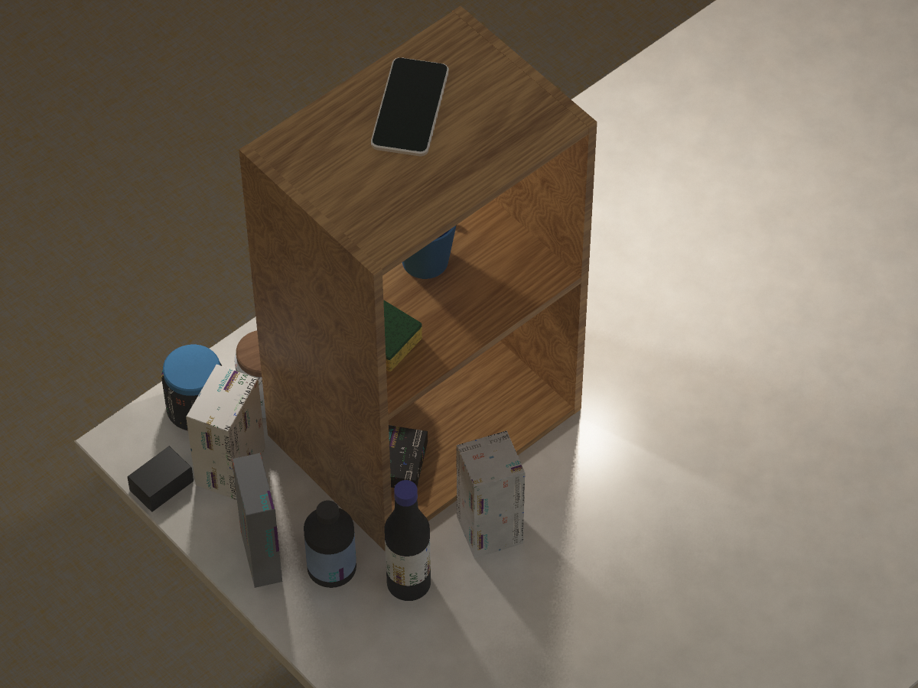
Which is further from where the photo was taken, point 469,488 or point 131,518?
point 131,518

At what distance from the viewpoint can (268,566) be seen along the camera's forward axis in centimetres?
388.2

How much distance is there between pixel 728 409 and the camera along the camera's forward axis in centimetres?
408.9

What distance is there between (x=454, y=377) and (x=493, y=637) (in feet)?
1.386

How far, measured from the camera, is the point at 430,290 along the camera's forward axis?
3812mm

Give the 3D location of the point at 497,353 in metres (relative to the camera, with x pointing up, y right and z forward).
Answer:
(-0.014, 0.055, 4.130)

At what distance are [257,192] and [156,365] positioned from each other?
1.411 metres

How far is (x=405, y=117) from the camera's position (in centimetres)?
357.3

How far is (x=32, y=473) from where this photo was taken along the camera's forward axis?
4.822 metres

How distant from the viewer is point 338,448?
386.8 cm

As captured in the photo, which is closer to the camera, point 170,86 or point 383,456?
point 383,456

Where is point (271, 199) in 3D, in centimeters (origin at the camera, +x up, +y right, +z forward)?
(17.8, -23.1, 356.1)

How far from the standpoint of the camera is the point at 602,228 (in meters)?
4.280

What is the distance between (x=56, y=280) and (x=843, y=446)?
1622 mm

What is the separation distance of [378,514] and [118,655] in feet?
2.921

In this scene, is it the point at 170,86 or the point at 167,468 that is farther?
the point at 170,86

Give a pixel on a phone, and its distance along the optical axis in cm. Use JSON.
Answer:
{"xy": [409, 106], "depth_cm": 358.3}

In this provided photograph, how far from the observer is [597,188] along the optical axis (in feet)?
14.188
